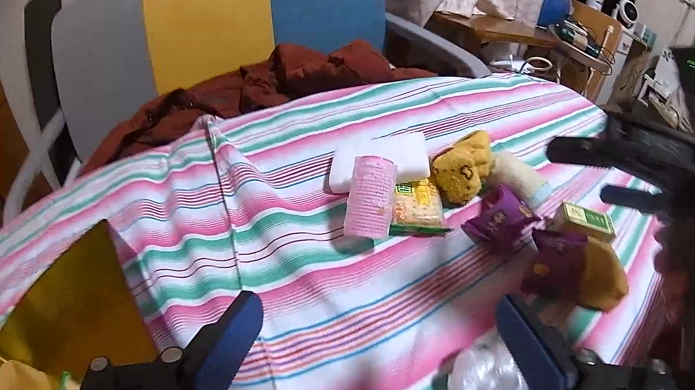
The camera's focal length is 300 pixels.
Prompt: Find a dark red garment and give the pixel.
Response: 289,78

Prompt: Locate a chair with one point.
Response: 265,1

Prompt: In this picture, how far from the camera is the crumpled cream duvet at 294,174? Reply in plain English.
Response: I don't see the crumpled cream duvet anywhere in the frame.

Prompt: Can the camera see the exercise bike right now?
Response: No

Prompt: Find the pink roll. Give the pixel, then the depth in centimeters.
Response: 370,203, 22 centimetres

